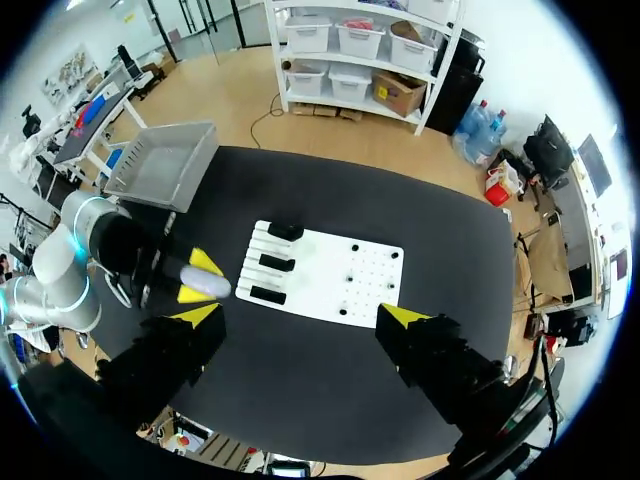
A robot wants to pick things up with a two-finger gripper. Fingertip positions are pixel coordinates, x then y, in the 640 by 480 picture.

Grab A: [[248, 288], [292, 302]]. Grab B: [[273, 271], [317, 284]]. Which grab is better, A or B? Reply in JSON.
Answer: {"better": "A", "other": "misses"}

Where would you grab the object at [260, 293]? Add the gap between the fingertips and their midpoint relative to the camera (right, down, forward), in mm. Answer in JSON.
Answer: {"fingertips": [[267, 307], [273, 284]], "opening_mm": 41, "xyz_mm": [-65, 110, 355]}

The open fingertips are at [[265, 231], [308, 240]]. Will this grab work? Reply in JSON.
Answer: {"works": true}

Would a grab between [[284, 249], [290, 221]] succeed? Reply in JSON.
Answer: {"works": true}

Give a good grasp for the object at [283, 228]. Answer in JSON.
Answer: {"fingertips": [[283, 246], [289, 223]]}

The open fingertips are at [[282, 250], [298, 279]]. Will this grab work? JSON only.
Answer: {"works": true}

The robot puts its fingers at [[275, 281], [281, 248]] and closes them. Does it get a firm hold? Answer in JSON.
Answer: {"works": true}

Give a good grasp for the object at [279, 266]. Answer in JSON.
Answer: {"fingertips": [[275, 275], [281, 254]]}

